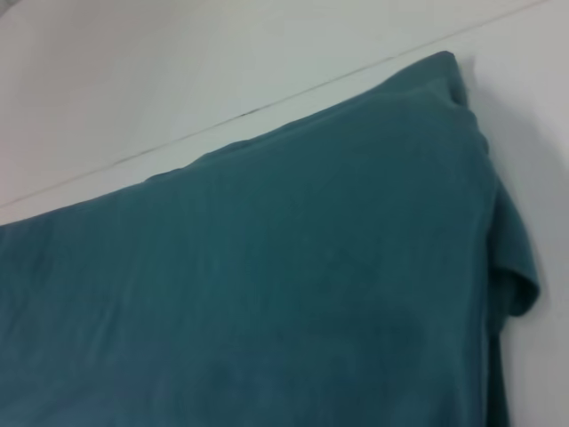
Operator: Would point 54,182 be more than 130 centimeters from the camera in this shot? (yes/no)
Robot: no
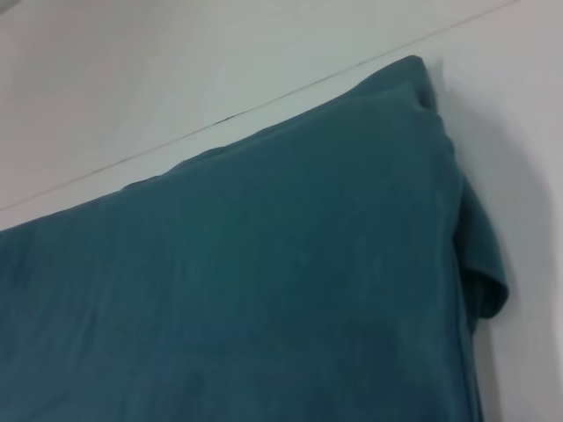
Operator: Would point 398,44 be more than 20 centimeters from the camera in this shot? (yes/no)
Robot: yes
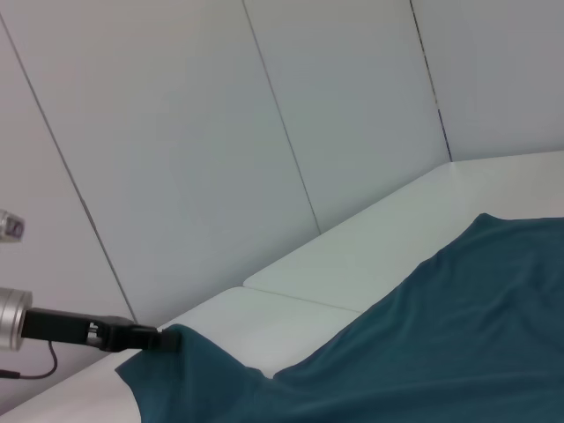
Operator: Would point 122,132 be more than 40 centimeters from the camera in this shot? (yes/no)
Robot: yes
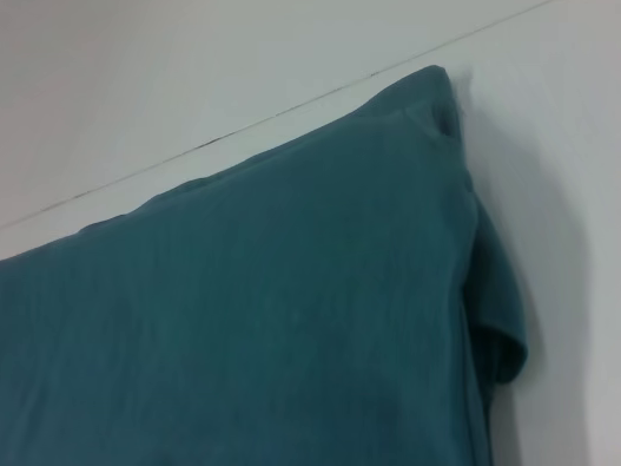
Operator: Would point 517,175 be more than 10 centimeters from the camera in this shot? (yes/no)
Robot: yes
